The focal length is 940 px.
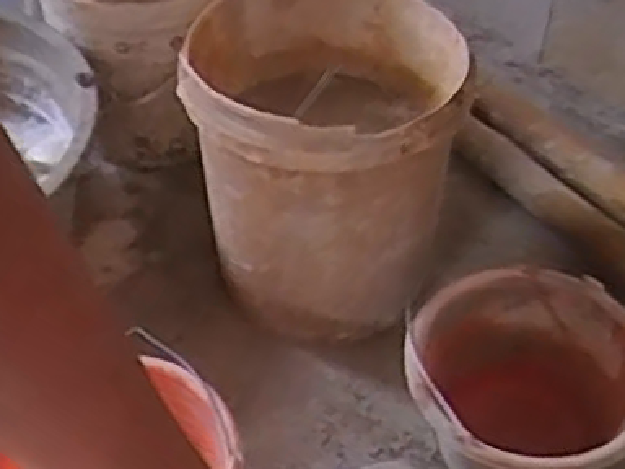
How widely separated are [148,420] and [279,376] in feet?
2.535

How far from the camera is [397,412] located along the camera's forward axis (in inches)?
40.38

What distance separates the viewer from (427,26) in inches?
38.60

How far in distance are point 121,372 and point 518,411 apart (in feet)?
2.345

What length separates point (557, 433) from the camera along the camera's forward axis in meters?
0.968

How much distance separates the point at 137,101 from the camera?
1208mm

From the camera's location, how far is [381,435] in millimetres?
1019

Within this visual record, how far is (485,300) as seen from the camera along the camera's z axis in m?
0.967

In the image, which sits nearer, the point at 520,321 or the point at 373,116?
the point at 520,321

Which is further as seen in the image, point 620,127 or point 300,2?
point 620,127

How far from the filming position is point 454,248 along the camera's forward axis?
1.138m

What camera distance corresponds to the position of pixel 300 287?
3.381 feet

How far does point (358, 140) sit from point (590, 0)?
1.591 feet

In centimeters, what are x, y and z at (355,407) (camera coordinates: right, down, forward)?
(4.7, 19.0, 104.6)

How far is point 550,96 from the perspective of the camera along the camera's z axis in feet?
4.337

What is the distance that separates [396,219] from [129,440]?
644mm

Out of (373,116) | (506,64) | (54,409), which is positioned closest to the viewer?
(54,409)

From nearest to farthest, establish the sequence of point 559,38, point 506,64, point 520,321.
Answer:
point 520,321
point 559,38
point 506,64

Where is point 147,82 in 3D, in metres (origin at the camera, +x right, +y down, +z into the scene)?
(-0.211, -0.195, 1.190)

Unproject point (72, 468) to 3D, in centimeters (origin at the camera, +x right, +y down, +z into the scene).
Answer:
(-8.4, 8.2, 33.0)

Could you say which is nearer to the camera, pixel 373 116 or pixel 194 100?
pixel 194 100

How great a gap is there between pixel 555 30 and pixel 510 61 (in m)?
0.126

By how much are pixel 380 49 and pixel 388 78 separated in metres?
0.034
